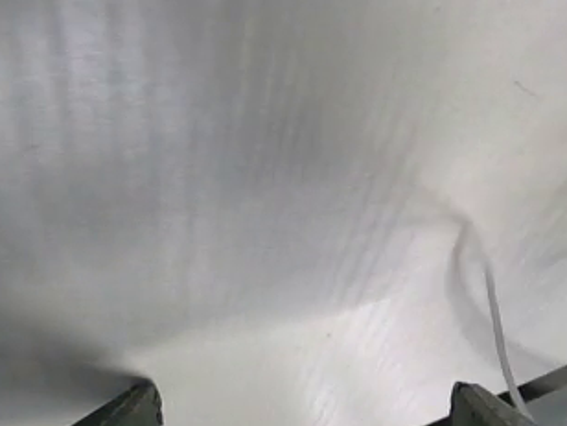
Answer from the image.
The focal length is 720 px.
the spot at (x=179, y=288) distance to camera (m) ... 0.11
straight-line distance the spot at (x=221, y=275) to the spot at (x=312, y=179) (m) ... 0.02
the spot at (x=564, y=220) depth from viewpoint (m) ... 0.16
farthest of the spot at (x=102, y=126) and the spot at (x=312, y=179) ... spot at (x=312, y=179)
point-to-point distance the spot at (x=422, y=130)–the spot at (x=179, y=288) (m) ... 0.04
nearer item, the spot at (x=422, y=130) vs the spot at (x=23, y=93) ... spot at (x=23, y=93)
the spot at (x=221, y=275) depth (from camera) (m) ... 0.12
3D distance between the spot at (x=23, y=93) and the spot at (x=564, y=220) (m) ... 0.12
